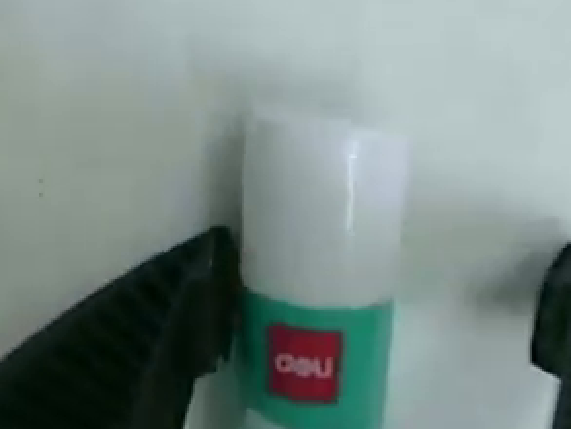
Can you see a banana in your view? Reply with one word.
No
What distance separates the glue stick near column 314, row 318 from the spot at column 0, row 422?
35 mm
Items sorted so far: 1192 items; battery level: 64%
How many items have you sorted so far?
I have sorted 1192 items so far.
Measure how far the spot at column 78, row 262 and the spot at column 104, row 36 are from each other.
30 mm
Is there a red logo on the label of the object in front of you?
Yes, the label has a red square logo on it.
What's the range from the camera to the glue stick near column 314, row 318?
103 mm
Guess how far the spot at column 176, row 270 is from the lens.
111 mm
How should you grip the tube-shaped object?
Gently, around its sides.
